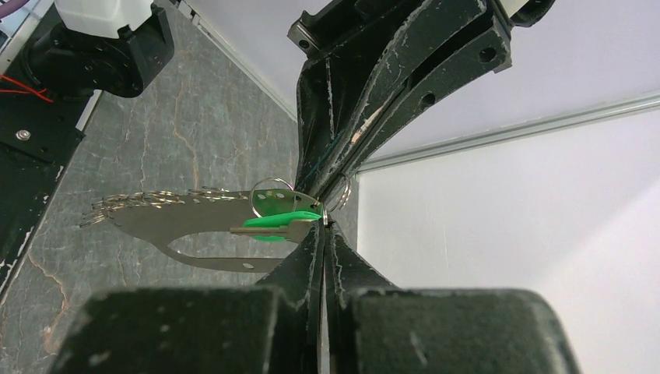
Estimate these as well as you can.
Q1. Tell me the distance from the viewpoint to pixel <432, 214>. I need it in millimeters.
A1. 903 millimetres

Q2. Estimate the camera's range to pixel <356, 61>. I need it in millimeters.
A2. 176 millimetres

Q3. For this photo, is pixel <23, 46> or pixel <251, 97> closer to the camera?
A3. pixel <23, 46>

Q4. Please verify whether the lens is less than 700 millimetres from pixel <26, 305>. True or false?
A4. true

